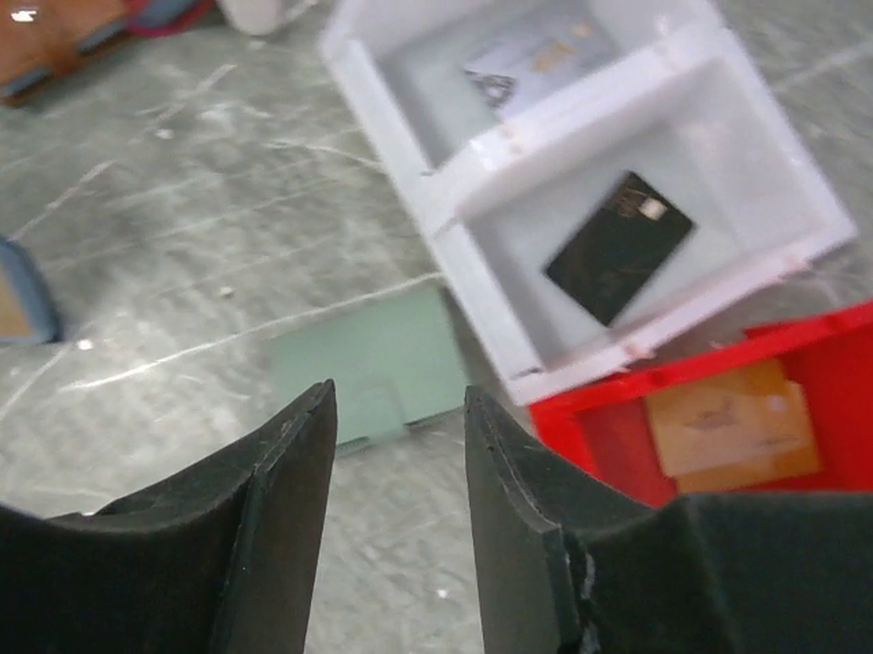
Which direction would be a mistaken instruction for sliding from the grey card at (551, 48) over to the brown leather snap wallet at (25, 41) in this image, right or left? right
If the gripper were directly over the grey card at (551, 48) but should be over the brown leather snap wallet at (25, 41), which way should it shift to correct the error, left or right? left
